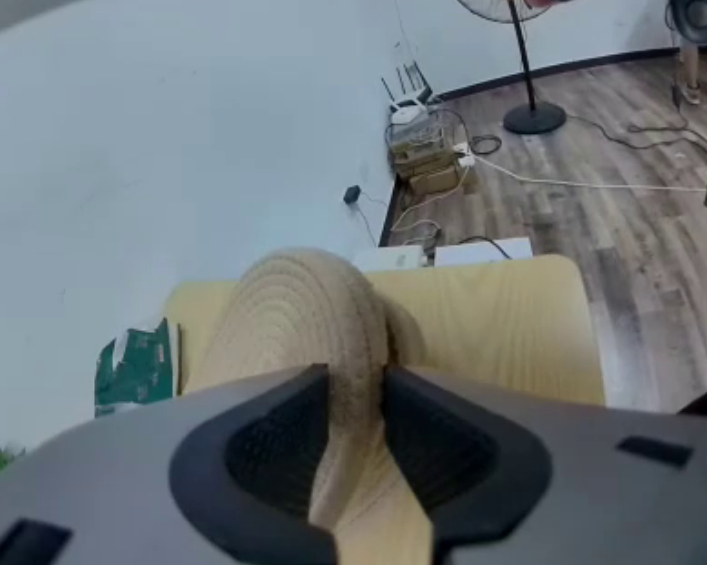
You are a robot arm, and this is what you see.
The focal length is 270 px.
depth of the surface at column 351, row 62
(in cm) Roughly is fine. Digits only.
117
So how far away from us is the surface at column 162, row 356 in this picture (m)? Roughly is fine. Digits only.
0.32
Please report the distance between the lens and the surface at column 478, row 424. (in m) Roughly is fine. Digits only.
0.07
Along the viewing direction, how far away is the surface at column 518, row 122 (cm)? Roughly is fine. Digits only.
141
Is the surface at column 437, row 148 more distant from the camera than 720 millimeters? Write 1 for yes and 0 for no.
1
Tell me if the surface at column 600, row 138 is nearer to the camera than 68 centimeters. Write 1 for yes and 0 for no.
0
